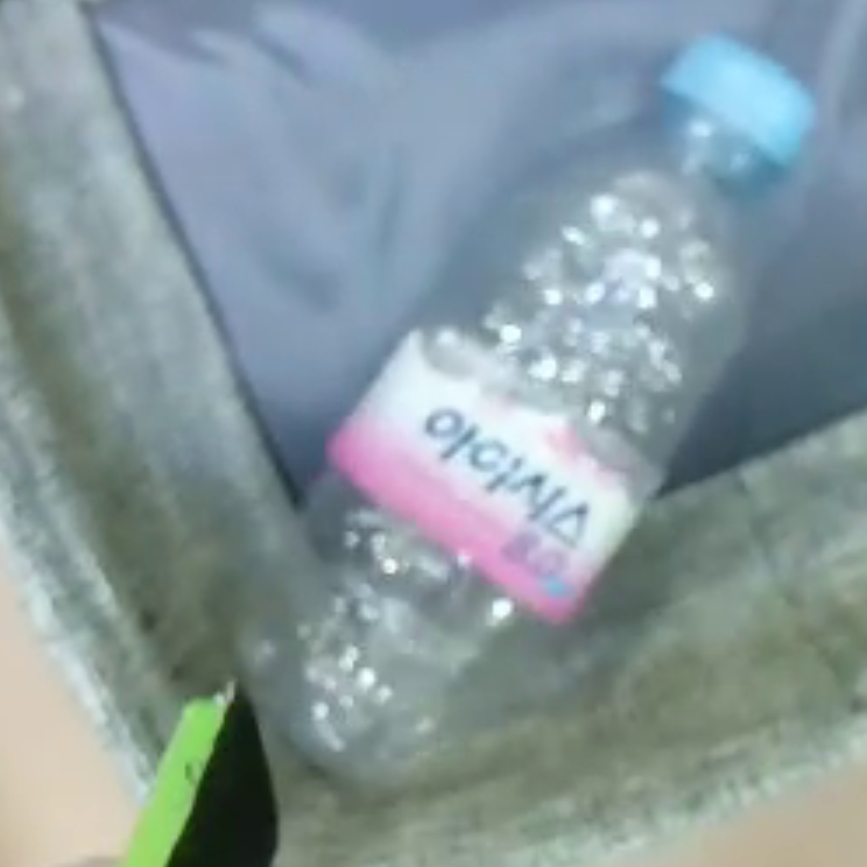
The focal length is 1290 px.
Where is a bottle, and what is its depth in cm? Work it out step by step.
Position in the image: (508, 445)
Endpoints: (360, 780), (693, 45)
Size in pixels = √((693 - 360)² + (780 - 45)²) = 807 px
Actual size ≈ 16.7 cm
Distance = focal length × actual size / size in pixels = 1290 × 16.7 / 807 = 26.7 cm
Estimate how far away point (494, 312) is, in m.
0.25
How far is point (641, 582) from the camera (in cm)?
30.1
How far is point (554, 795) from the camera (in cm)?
25.1
